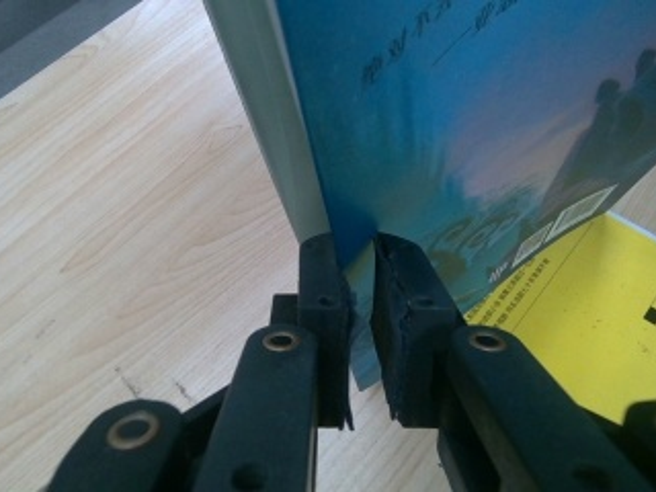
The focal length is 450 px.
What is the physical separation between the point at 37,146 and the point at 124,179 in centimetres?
8.5

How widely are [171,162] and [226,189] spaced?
0.050 meters

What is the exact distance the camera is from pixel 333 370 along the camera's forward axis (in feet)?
0.251

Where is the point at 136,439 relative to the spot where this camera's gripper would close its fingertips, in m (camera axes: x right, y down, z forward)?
(-0.029, 0.016, -0.060)

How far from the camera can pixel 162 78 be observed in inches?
13.86

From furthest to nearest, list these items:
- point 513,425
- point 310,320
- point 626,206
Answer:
1. point 626,206
2. point 310,320
3. point 513,425

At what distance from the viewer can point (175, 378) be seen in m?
0.244

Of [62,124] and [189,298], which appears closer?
[189,298]

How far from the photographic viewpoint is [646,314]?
22.6 cm

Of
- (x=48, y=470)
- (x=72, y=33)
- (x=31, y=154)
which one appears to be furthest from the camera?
(x=72, y=33)

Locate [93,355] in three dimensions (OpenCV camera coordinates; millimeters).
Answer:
(-137, 64, 253)

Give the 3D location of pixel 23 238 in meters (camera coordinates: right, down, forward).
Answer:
(-0.208, -0.005, 0.293)

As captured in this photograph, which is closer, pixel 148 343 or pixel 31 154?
pixel 148 343

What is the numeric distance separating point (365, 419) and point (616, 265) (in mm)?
154

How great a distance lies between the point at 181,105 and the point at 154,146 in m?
0.041

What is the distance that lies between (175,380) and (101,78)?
0.263 metres

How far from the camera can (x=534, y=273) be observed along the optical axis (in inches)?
9.51

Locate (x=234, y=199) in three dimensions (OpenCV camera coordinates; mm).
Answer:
(-62, -31, 295)

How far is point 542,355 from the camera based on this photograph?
0.223 m

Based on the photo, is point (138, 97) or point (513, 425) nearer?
point (513, 425)

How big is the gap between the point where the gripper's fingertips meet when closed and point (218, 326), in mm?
163

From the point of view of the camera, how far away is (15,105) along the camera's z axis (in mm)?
352

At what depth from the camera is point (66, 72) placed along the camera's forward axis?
365 mm

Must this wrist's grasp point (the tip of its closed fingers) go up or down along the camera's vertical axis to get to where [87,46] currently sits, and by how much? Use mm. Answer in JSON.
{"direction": "up", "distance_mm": 183}

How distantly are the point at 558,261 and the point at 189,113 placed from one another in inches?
10.58

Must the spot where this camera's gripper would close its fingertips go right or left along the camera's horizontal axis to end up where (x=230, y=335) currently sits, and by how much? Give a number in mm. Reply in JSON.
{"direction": "left", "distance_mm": 61}

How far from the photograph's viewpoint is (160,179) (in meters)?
0.307
